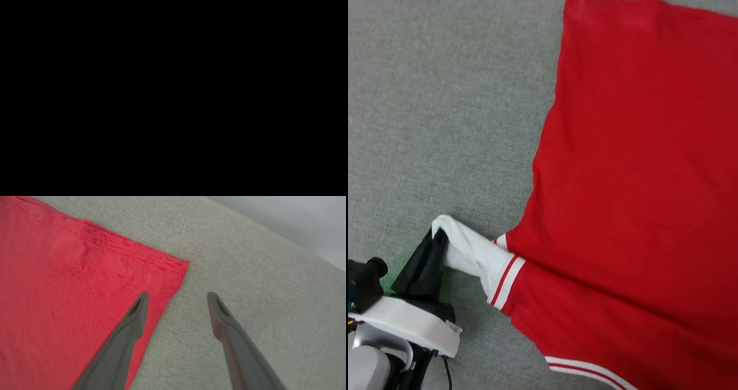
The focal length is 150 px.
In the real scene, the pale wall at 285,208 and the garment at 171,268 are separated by 31.8 centimeters, point to point.
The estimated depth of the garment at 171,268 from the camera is 17.9 centimeters.
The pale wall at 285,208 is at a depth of 29.9 centimeters.
